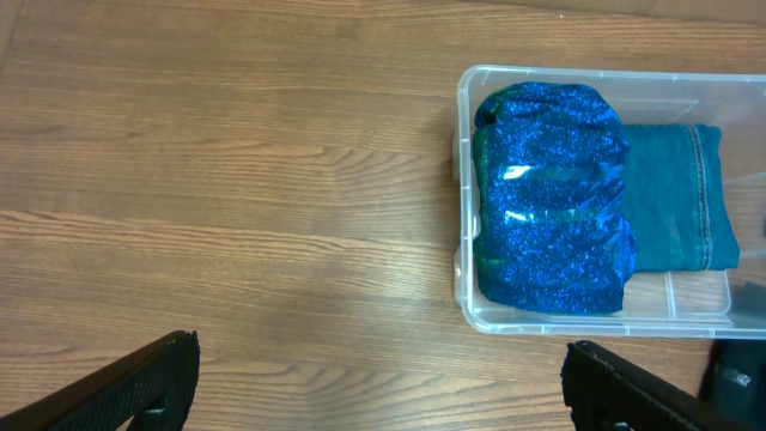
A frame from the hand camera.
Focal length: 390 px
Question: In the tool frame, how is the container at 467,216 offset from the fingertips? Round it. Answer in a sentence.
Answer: Move the gripper 8 centimeters right, 10 centimeters down and 28 centimeters forward.

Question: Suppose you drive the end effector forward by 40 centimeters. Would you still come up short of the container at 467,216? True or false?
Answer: False.

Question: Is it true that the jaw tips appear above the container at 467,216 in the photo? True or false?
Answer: False.

